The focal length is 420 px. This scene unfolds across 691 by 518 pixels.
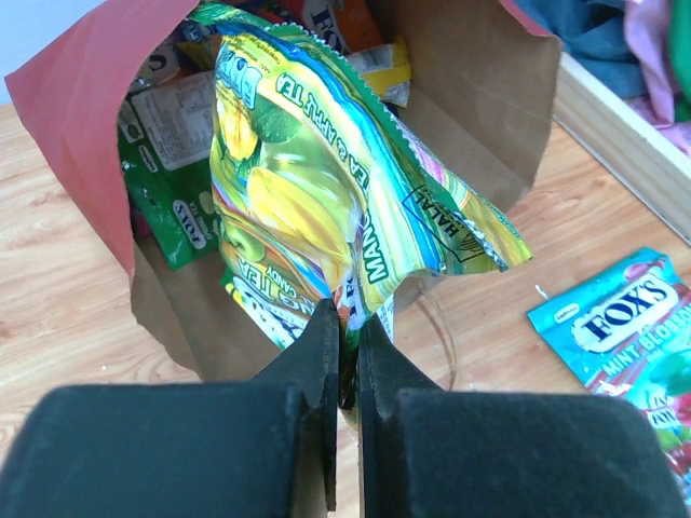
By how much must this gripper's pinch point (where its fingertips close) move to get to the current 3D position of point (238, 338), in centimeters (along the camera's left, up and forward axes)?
(8.8, -4.0, 17.9)

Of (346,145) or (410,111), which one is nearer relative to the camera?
(346,145)

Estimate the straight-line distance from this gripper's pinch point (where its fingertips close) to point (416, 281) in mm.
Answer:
217

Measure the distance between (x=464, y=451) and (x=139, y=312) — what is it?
0.216m

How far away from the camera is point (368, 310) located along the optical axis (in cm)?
9.9

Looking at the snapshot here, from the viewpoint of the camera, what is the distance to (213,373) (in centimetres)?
29.2

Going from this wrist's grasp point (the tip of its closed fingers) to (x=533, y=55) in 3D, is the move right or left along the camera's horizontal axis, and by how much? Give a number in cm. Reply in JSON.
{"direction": "right", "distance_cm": 10.5}

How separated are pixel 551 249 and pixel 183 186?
0.323 m

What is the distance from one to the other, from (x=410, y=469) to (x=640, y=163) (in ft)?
1.462

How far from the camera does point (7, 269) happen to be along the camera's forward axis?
0.369 meters

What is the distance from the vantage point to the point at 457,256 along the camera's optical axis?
0.094 metres

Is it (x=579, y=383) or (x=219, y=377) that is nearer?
(x=219, y=377)

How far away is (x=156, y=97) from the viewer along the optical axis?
305mm

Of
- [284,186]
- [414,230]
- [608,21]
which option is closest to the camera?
[414,230]

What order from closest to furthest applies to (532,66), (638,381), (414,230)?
(414,230), (532,66), (638,381)

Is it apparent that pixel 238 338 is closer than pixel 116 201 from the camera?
No

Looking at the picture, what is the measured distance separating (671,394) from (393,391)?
34.5cm

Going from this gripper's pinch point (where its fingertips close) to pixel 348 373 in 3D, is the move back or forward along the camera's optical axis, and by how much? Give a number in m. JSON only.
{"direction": "back", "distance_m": 0.040}

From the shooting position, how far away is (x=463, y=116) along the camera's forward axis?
1.128ft

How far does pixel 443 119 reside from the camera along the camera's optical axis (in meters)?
0.376

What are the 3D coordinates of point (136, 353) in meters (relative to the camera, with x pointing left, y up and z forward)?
(0.178, -0.075, 0.345)

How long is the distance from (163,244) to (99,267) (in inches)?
2.98

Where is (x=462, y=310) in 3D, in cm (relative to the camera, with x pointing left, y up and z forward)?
(-9.5, -4.1, 36.2)

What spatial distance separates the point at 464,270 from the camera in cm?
9.3

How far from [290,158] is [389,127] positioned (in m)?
0.030

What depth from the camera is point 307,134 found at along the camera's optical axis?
105 mm

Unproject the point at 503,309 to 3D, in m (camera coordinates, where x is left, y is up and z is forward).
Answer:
(-0.131, -0.040, 0.363)
